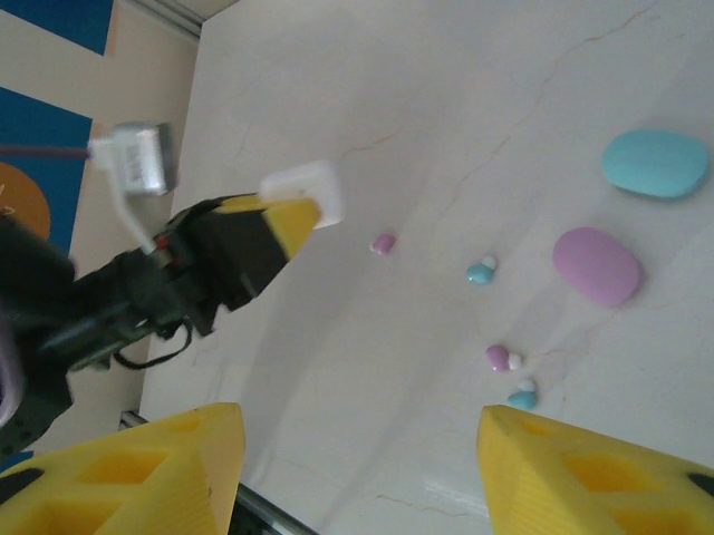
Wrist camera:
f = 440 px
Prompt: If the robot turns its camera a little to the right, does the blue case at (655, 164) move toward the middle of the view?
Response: yes

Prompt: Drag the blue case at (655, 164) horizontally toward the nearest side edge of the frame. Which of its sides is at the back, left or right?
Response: left

